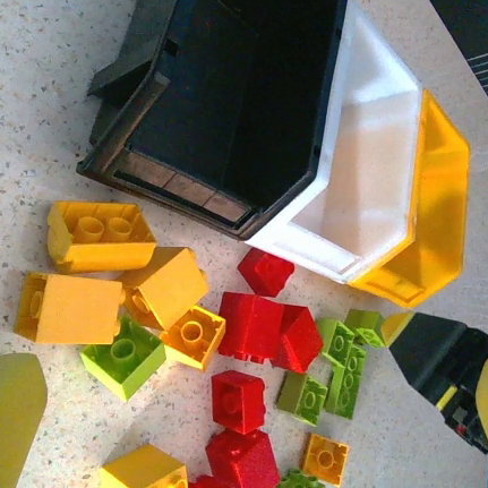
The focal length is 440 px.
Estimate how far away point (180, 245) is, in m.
0.292
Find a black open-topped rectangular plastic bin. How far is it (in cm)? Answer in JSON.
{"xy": [214, 91], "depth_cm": 31.6}
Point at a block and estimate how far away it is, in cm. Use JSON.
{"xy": [123, 364], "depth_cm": 23.1}
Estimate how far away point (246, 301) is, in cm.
29.8
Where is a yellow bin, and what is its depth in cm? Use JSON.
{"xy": [420, 267], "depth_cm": 44.9}
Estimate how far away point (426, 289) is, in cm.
43.7
